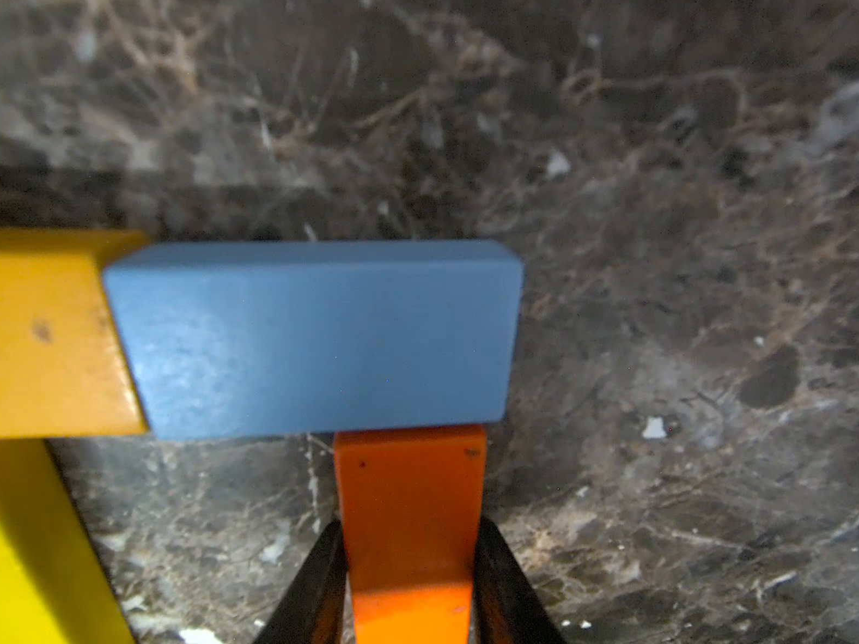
Say which of the orange block @ x=412, y=499 and the amber crossbar @ x=2, y=336 is closer to the gripper's fingertips.
[1] the orange block [2] the amber crossbar
[1]

What distance is the short blue block @ x=312, y=341 from the camera at?
[1] 1.5 in [2] 2.3 in
[2]

With respect to the gripper, is the short blue block @ x=312, y=341 located on the left or on the right?
[1] right [2] left
[2]

From the gripper's perspective, how far above or below its aim is the short blue block @ x=312, y=341?
[1] 2.3 in up [2] 2.3 in down
[1]

